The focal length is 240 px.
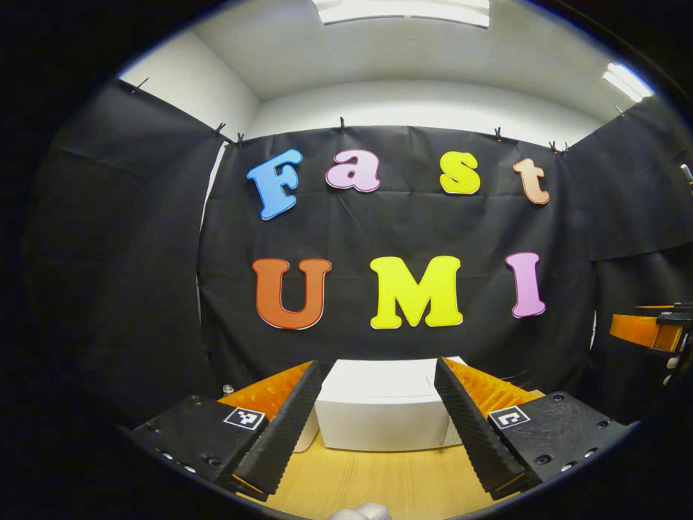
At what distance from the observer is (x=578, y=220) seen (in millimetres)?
640

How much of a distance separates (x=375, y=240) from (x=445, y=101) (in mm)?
1148

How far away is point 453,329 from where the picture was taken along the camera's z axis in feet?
2.40

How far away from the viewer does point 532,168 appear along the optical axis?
778mm

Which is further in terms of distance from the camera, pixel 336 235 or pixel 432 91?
pixel 432 91

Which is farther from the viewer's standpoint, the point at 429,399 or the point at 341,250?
the point at 341,250

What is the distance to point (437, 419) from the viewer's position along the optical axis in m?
0.35

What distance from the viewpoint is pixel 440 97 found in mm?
1012

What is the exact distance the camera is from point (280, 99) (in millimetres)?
1214

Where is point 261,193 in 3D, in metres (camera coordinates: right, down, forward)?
(-0.358, -0.304, 0.874)

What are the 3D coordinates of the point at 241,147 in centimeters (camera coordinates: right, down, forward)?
(-55.3, -62.7, 94.5)

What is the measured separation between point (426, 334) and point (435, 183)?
0.67 metres

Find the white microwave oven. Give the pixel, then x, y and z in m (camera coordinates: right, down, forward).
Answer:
(382, 412), at (0.058, 0.350, 0.369)

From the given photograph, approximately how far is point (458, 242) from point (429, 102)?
3.368 ft

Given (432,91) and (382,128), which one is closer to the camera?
(382,128)

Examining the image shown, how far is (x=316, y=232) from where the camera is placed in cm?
84.7

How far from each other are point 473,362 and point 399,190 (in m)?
0.81

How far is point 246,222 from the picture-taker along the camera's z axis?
2.824 ft
